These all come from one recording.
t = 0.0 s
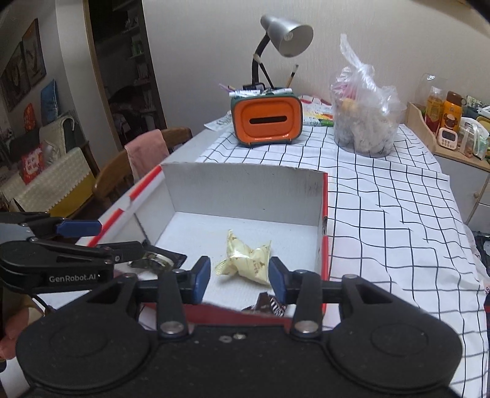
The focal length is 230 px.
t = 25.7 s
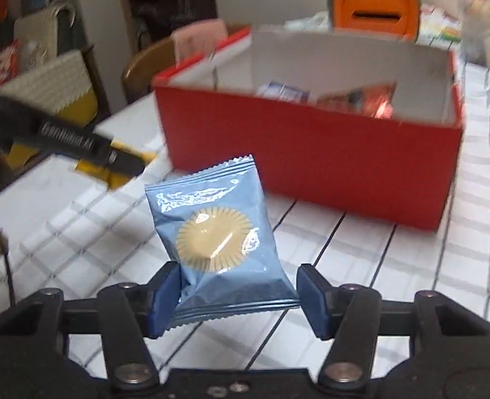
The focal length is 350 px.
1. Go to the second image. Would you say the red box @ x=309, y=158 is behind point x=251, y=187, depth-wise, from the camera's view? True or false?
True.
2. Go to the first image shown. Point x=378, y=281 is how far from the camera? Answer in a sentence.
The distance from the camera to point x=378, y=281 is 26.9 centimeters.
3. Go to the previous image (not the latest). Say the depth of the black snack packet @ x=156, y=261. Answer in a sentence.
Relative to the camera, the black snack packet @ x=156, y=261 sits at a depth of 31.3 centimeters.
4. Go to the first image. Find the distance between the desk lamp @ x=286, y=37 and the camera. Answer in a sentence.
The camera is separated from the desk lamp @ x=286, y=37 by 51.2 centimeters.
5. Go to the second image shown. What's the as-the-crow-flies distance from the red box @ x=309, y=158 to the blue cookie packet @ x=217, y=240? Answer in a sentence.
As the crow flies, the red box @ x=309, y=158 to the blue cookie packet @ x=217, y=240 is 16.2 centimeters.
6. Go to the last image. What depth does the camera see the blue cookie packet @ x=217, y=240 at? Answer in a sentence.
Relative to the camera, the blue cookie packet @ x=217, y=240 sits at a depth of 14.6 centimeters.
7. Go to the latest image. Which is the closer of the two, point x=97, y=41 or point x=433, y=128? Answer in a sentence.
In the depth comparison of point x=97, y=41 and point x=433, y=128, the closer one is point x=433, y=128.
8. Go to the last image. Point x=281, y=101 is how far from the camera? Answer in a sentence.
Seen from the camera, point x=281, y=101 lies at a depth of 26.0 centimeters.
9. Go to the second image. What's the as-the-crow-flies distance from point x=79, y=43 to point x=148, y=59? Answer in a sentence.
As the crow flies, point x=79, y=43 to point x=148, y=59 is 143.5 centimeters.
